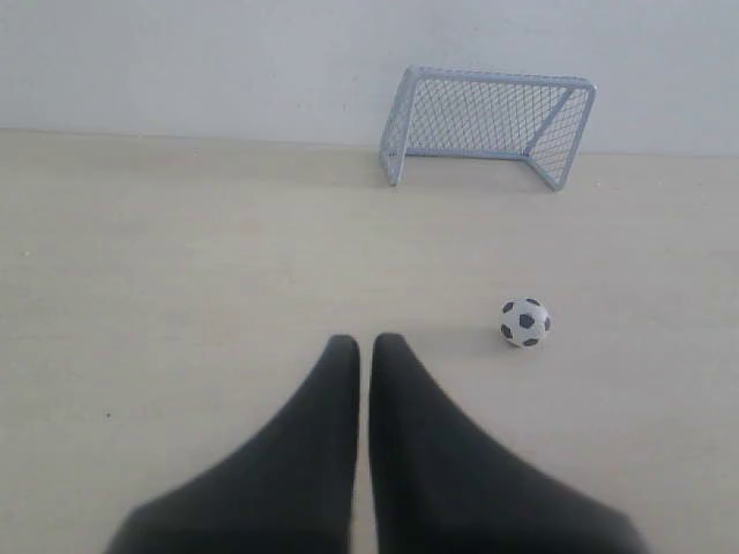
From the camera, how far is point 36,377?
34.3 cm

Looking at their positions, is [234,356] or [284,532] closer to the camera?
[284,532]

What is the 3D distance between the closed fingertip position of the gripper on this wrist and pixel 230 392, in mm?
252

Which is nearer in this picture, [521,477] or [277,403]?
[521,477]

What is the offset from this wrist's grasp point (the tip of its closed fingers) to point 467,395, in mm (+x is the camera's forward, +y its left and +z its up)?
(252, -63, -62)

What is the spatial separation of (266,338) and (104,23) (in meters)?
0.389

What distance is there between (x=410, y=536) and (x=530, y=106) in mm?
681

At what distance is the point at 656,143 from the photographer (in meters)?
0.767

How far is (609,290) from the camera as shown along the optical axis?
19.41 inches

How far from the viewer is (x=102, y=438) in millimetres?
314

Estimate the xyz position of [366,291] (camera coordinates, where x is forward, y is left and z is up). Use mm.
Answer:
(453, 1, -32)

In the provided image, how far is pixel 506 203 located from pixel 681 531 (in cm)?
36.6

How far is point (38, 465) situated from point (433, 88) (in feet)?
1.710

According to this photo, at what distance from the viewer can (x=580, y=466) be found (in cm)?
33.5

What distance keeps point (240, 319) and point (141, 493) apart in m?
0.141

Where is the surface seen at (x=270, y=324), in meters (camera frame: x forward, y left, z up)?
(0.406, 0.069, -0.053)

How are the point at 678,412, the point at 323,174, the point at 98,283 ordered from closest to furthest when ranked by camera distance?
the point at 678,412 < the point at 98,283 < the point at 323,174

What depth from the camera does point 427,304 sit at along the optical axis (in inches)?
17.63

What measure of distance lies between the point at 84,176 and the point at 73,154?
5.5cm

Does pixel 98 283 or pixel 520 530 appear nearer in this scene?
pixel 520 530

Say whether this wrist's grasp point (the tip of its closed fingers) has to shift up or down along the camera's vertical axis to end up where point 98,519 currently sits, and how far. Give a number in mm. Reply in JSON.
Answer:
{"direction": "down", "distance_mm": 97}

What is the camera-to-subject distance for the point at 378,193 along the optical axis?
23.60 inches

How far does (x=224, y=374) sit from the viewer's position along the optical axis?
363mm

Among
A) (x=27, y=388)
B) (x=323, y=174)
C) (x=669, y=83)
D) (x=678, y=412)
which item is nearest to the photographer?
(x=27, y=388)

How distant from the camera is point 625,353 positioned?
42.5cm

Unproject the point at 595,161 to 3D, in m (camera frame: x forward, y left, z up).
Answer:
(0.743, -0.296, 0.117)

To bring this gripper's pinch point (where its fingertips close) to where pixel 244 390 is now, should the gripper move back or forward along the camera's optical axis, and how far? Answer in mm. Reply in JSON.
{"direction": "forward", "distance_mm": 233}
